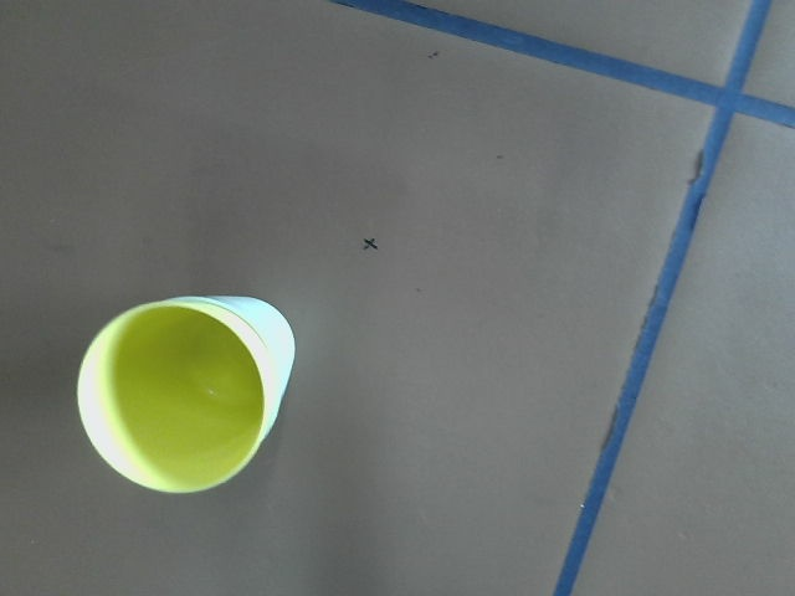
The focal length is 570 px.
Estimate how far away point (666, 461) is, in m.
0.346
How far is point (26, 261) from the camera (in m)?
0.336
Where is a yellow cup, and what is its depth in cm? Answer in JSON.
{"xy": [183, 379], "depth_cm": 29.0}
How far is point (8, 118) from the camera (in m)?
0.329
